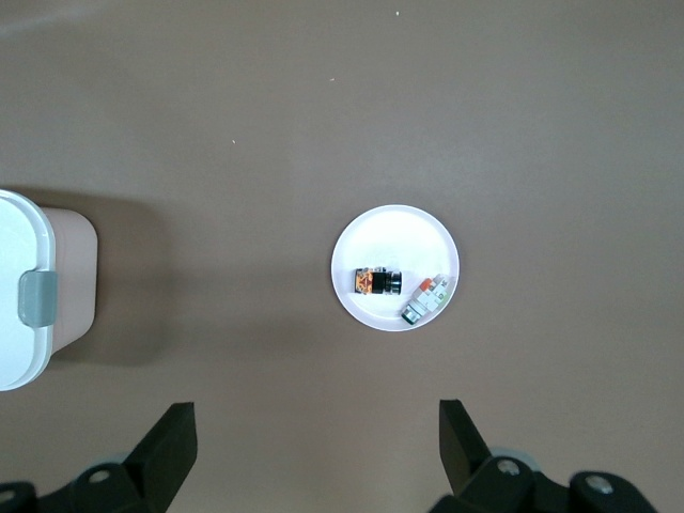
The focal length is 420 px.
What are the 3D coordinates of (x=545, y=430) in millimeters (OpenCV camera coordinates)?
(312, 267, 637)

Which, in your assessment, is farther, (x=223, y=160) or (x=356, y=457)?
(x=356, y=457)

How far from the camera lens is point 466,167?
1.965ft

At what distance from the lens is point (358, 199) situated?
0.607m

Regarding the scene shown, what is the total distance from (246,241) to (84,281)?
233 millimetres

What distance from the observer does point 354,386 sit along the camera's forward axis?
636 millimetres

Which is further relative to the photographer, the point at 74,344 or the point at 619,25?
the point at 74,344

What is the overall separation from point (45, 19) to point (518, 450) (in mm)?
951

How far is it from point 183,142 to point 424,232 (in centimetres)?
37.7

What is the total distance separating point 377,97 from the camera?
0.591m

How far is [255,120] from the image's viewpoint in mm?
597

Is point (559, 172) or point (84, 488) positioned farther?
point (559, 172)

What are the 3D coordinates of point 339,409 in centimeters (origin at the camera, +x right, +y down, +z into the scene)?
(-0.8, 23.5, 64.0)

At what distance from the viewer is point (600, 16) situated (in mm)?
573

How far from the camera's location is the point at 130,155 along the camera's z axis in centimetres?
60.5

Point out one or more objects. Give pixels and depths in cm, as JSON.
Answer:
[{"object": "round white plate", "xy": [395, 232], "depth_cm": 60.8}, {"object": "white lidded box", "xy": [19, 320], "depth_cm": 47.5}, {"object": "orange switch", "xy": [377, 281], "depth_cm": 59.0}]

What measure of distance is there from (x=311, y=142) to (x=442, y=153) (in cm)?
19.1

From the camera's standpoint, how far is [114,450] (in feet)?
2.143
